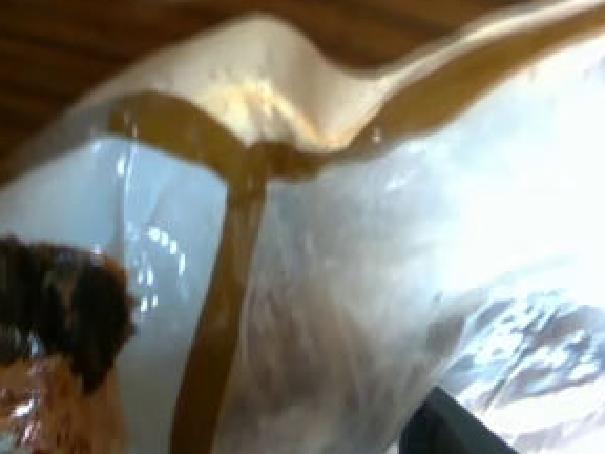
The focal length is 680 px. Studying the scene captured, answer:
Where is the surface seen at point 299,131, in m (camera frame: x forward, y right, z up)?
(0.077, -0.001, 0.011)

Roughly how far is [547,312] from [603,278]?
1.0 cm

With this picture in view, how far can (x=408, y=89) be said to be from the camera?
8.3 cm

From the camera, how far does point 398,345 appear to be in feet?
0.284

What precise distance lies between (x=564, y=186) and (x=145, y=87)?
0.054 metres

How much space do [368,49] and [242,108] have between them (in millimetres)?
18

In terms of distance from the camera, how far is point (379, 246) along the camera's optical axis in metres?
0.083

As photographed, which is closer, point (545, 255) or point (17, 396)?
point (17, 396)

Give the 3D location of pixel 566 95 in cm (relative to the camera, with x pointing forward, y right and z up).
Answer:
(8.4, 3.0, 1.6)

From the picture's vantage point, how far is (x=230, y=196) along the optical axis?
7.5 centimetres

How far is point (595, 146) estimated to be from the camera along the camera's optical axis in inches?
3.55

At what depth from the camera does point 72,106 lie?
7.6cm

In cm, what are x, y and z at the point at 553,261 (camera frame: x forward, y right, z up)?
(9.8, 3.3, -0.4)

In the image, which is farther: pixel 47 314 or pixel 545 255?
pixel 545 255

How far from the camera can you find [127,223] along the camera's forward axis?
0.072 metres

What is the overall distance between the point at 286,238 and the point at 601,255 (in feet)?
0.160

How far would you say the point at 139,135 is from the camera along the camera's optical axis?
0.073m

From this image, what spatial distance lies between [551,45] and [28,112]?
6.1 cm

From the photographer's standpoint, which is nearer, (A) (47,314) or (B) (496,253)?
(A) (47,314)

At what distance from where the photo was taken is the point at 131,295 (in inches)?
2.87
